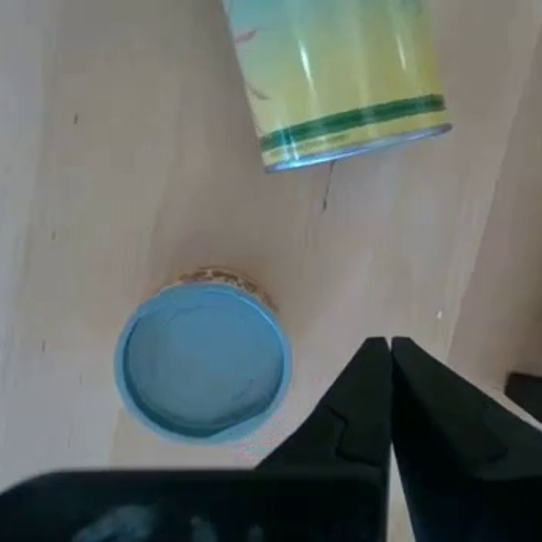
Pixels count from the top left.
Input: How far sideways must you move the gripper to be aligned with the small blue-lidded can? (Unit: cm)
Output: left by 5.9
Input: Along the approach vector, what's the offset from the TCP to the small blue-lidded can? (Unit: cm) Leave out the unit.
Output: 7.2
